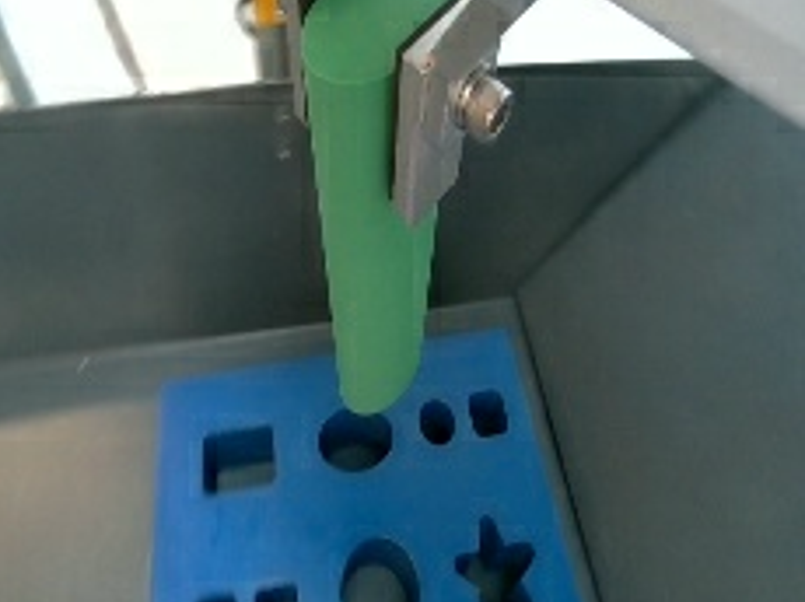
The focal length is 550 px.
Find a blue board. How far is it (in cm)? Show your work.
Position in the image: (306, 544)
Opposite edges: (159, 511), (558, 511)
Apparent size = 558 - 159 = 399 px
True size ≈ 23.0 cm
Distance from the camera = focal length × true size / apparent size = 550 × 23.0 / 399 = 31.7 cm
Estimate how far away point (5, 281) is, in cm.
36.5
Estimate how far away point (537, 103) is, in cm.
35.3
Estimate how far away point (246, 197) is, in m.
0.363
